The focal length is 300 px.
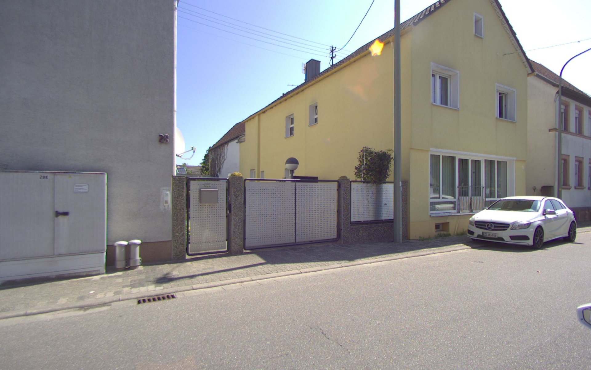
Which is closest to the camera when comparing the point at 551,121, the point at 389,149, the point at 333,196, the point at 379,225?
the point at 333,196

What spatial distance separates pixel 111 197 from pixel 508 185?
14.8m

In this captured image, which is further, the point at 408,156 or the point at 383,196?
the point at 383,196

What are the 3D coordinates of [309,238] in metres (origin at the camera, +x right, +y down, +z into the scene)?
(0.33, 1.34, 8.19)

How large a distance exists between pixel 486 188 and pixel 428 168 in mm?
3939

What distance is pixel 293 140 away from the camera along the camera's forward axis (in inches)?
658

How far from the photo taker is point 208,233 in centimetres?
682

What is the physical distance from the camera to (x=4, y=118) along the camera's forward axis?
5.00m

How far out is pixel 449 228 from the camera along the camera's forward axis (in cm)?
1098

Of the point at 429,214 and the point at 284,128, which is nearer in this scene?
the point at 429,214

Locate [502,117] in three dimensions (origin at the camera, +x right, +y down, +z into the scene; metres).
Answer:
(8.47, -2.79, 12.54)

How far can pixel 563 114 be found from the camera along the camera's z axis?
647 inches

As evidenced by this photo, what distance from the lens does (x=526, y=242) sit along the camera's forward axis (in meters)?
8.47

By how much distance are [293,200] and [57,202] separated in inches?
192

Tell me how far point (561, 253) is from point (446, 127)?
5.11 metres

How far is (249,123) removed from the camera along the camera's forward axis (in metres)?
22.3

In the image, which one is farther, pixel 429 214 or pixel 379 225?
pixel 429 214

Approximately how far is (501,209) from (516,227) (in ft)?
3.11

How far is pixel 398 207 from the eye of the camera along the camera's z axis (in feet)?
30.3

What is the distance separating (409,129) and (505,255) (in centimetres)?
448

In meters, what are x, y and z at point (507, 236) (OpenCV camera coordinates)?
(5.85, 1.31, 8.46)

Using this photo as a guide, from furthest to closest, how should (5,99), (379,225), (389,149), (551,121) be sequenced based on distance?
(551,121) > (389,149) > (379,225) > (5,99)

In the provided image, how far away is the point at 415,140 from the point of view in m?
9.96
